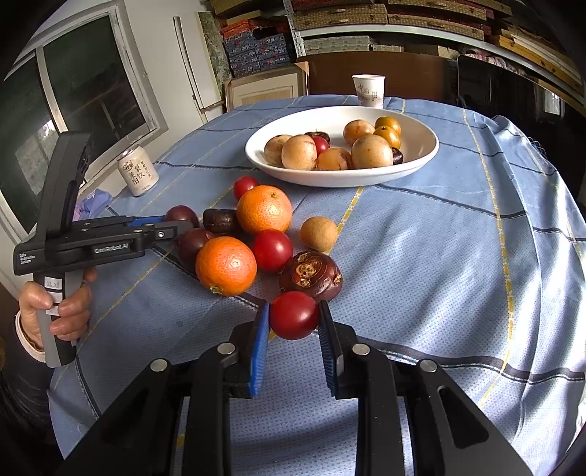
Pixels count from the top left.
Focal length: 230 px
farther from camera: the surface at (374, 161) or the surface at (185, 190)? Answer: It's the surface at (185, 190).
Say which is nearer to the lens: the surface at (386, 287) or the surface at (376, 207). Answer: The surface at (386, 287), by the look of it.
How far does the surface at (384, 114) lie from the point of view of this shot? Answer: Around 31.2cm.
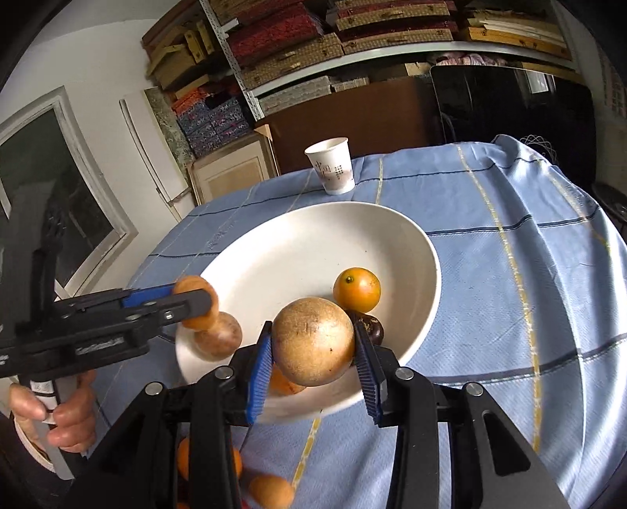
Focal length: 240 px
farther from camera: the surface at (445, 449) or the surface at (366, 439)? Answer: It's the surface at (366, 439).
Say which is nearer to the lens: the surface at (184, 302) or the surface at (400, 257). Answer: The surface at (184, 302), by the look of it.
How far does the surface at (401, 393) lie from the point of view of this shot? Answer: Around 6.9cm.
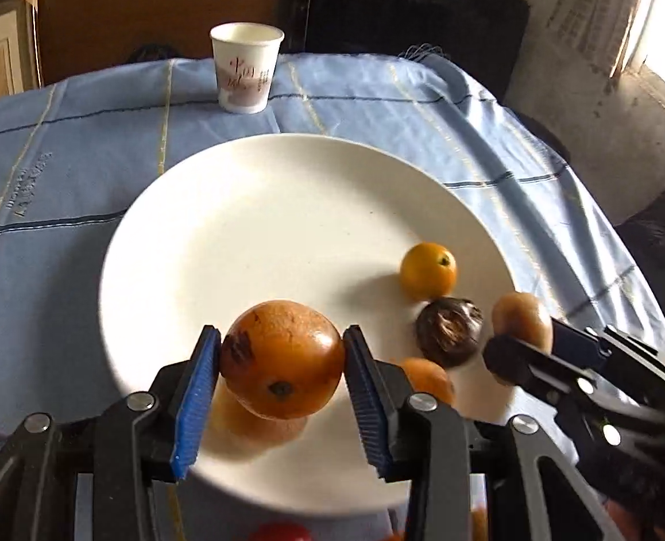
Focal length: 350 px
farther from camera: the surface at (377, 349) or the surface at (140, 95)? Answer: It's the surface at (140, 95).
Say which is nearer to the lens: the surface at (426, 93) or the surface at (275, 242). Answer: The surface at (275, 242), by the look of it.
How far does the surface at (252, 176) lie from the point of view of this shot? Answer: Around 25.2cm.
